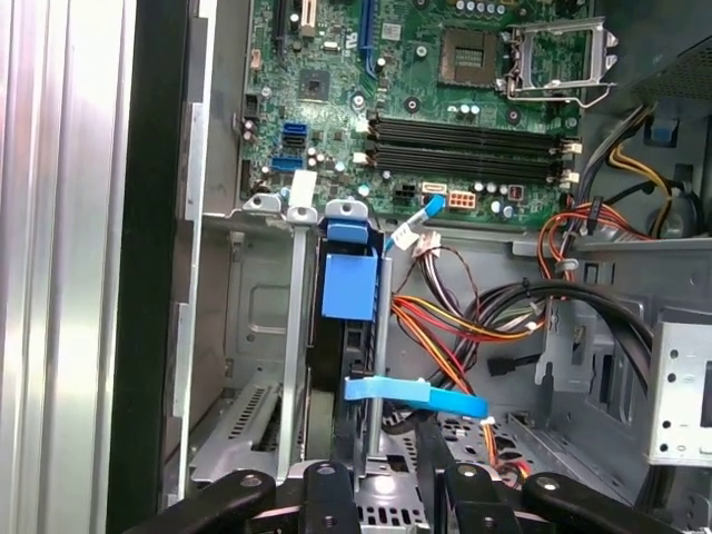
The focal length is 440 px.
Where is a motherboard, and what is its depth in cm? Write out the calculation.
Pixel: (376, 95)
Opposite edges: (245, 100), (578, 115)
Span in pixels = √((578 - 245)² + (115 - 100)²) = 333 px
Physical span ≈ 24.3 cm
Distance = focal length × physical span / span in pixels = 440 × 24.3 / 333 = 32.1 cm
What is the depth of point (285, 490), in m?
0.106
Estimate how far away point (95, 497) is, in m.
0.339
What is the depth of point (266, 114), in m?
0.314
